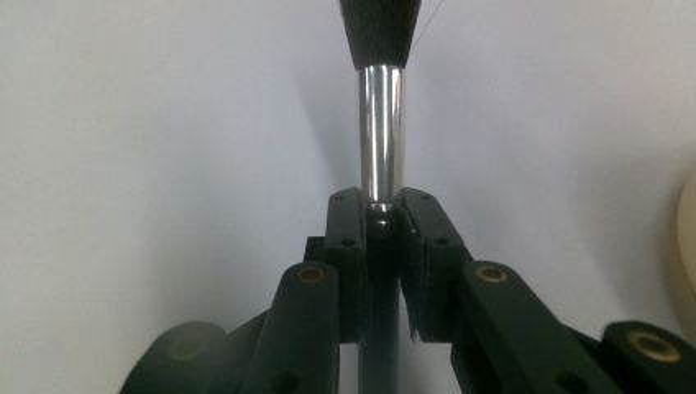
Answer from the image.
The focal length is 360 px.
Operator: The shiny metal ferrule at pixel (381, 123) is how far from the camera, in inches?
Robot: 3.3
Operator: Find the distance between the shiny metal ferrule at pixel (381, 123) and the surface at (158, 189). (Unit: inches)
Robot: 4.6
Operator: How far into the scene is the surface at (54, 22), counting from the camera, in inches?
Robot: 7.4
Operator: What depth would a depth sensor at the camera report for the surface at (322, 132), in inches?
Robot: 6.3
Operator: Depth estimate for the surface at (376, 210), please. (Unit: inches)
Robot: 3.8
Operator: Distance from the surface at (322, 132) to the surface at (54, 22), in inches?
Robot: 6.3
Operator: Tell me the distance from the viewpoint to the surface at (601, 66). (Unit: inches)
Robot: 6.4
Operator: Distance, the surface at (601, 66) to the surface at (376, 210), in inches?
Robot: 5.6
